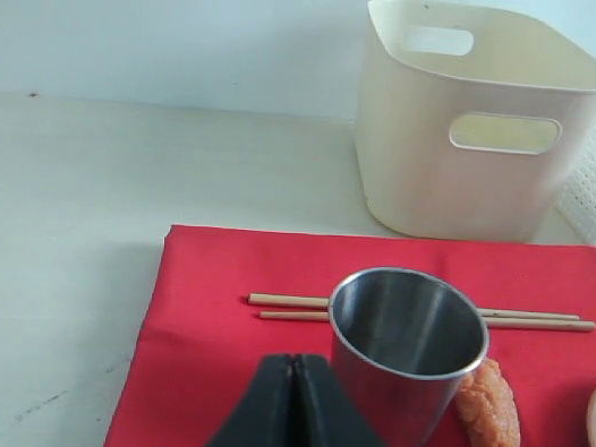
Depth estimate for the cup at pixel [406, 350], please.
0.319 m
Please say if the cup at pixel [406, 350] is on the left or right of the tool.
right
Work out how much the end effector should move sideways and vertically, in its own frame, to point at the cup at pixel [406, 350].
0.064 m to the right; 0.096 m down
